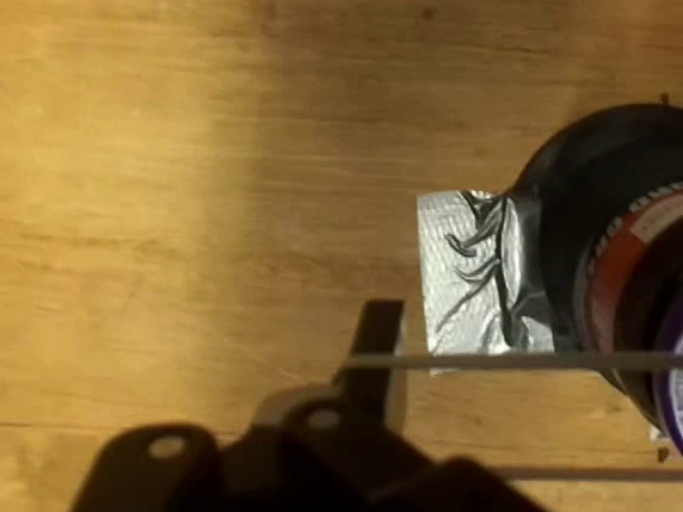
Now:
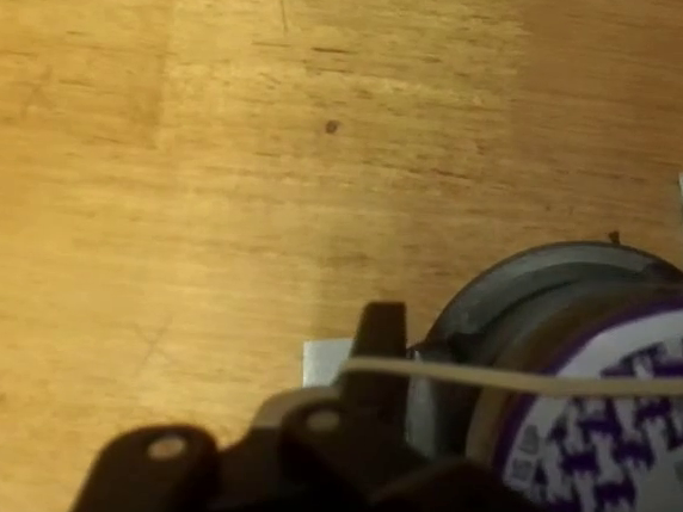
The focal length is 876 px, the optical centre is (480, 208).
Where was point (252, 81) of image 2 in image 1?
out of view
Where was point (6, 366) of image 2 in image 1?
[173, 226]
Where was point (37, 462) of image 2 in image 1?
[211, 297]
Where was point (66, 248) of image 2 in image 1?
[209, 127]
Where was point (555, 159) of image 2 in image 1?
[619, 34]
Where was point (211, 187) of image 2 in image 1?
[329, 70]
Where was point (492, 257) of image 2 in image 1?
[567, 118]
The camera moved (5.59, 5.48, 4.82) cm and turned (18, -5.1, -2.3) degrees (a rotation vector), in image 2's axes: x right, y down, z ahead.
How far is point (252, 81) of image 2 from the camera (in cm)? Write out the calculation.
In image 1: out of view, so can't triangulate
Depth ≈ 26.8 cm
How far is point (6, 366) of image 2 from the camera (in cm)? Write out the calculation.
In image 1: (173, 226)
Lens distortion: small
Corrected for the turn = (173, 226) rotated by (-18, 5.1, 2.3) degrees = (238, 497)
Disparity in x = 238 - 6 = 232 px
Pixels from centre = 238 - 480 = -242 px
Depth = (focal length · move right - pixels from centre · move ahead) / disparity = (876 · 5.59 - (-242) · 4.82) / 232 = (4896.84 - (-1166.44)) / 232 = 6063.28 / 232 = 26.1 cm
